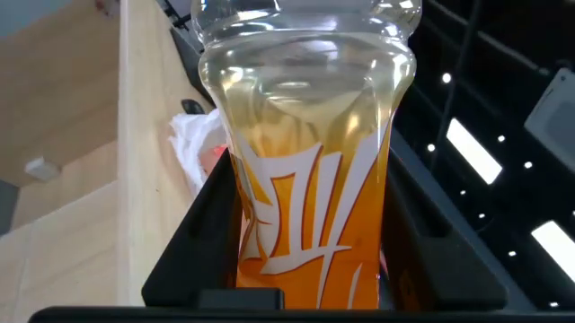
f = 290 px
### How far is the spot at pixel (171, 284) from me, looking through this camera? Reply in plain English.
Along the camera's viewing axis, the spot at pixel (171, 284) is 6.9 centimetres out.

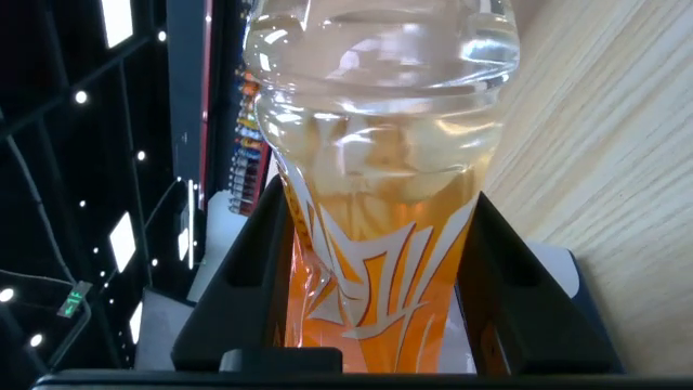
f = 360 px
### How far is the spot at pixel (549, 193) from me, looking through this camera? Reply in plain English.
Along the camera's viewing axis, the spot at pixel (549, 193) is 22.1 centimetres out.

